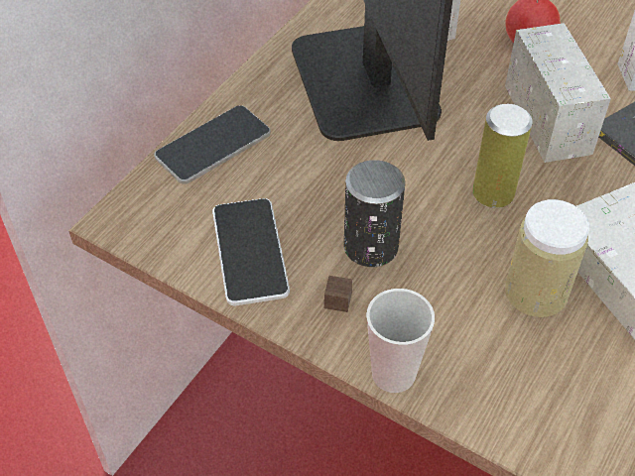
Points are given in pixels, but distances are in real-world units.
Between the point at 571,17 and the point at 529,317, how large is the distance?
568 mm

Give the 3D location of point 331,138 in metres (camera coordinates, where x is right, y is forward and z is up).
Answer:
(0.019, 1.237, 0.133)

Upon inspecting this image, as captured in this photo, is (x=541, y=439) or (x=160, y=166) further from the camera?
(x=160, y=166)

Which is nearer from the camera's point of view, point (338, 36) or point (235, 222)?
point (235, 222)

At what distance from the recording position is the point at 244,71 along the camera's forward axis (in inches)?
52.38

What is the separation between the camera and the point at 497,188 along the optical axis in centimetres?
113.3

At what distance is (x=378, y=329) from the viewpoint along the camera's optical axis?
0.98 metres

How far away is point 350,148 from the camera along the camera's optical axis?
1.23m

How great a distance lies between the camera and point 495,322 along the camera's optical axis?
1056 mm

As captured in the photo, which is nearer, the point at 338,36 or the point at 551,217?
the point at 551,217

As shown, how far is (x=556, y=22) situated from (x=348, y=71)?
30.2 centimetres

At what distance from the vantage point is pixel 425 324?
0.95 meters

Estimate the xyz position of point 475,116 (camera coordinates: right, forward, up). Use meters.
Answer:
(0.216, 1.271, 0.166)

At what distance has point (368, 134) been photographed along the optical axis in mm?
1241

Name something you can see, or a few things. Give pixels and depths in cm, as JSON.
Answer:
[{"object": "can", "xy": [373, 212], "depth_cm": 102.5}, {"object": "phone", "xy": [250, 252], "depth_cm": 111.1}]

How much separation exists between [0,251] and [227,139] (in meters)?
1.10

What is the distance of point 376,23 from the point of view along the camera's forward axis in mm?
1173

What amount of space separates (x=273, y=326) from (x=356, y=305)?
99mm
